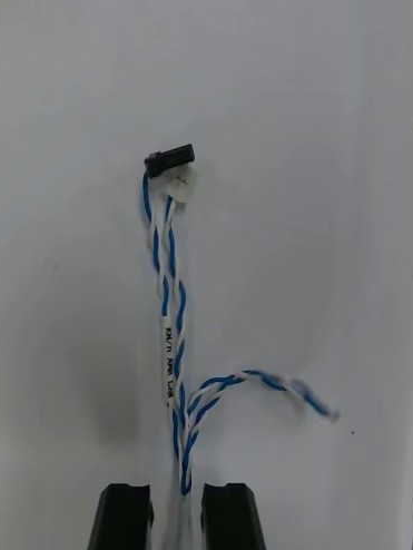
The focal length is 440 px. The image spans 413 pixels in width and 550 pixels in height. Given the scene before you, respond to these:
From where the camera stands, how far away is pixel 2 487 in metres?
0.118

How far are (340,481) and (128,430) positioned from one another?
6.0cm

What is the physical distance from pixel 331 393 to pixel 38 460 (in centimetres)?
8.2

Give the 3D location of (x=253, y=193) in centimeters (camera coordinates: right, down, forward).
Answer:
(1.1, -2.0, 10.8)

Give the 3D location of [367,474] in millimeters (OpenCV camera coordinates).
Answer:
(45, 55, 122)

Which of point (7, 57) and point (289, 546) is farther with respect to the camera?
point (289, 546)

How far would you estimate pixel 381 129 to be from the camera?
108 mm

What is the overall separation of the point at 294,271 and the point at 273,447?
0.049m

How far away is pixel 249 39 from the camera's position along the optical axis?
10.3cm

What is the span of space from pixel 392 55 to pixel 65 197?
0.276 feet

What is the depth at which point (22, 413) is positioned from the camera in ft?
0.376

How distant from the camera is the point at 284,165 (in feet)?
0.354

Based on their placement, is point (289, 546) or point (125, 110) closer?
point (125, 110)

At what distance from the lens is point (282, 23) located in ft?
0.337

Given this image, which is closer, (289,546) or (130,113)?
(130,113)

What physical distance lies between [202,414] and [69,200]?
6.5 cm

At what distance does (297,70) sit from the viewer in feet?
0.343

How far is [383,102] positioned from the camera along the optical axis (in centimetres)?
10.7

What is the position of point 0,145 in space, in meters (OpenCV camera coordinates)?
(-0.050, -0.031, 0.104)

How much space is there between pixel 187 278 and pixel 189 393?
0.031 metres

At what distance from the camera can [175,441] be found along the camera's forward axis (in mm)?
118
